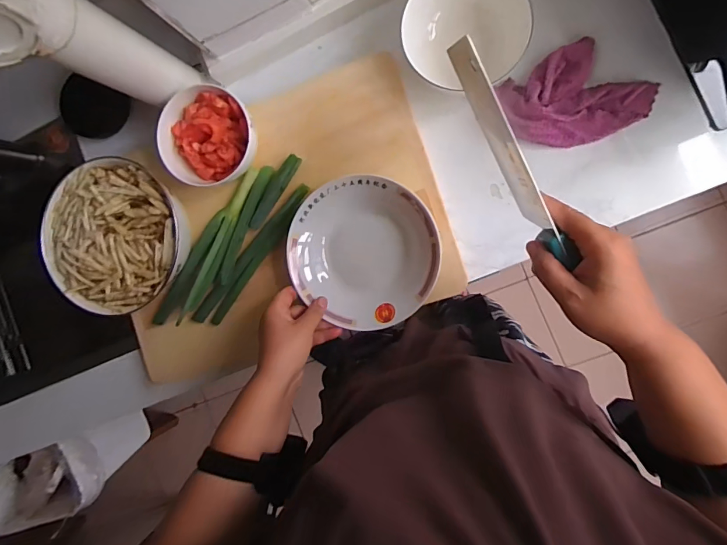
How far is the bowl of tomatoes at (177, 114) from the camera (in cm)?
56.1
